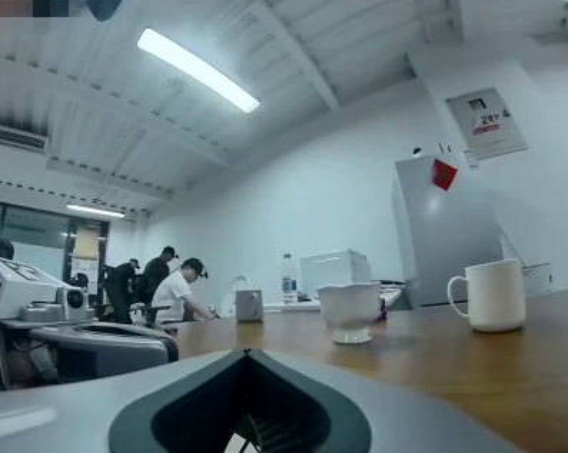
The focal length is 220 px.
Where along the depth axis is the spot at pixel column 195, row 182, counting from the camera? ~3.70 m
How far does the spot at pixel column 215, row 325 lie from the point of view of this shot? ~0.53 m
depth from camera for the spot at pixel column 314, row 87 ~2.31 m
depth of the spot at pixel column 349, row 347 ~0.28 m
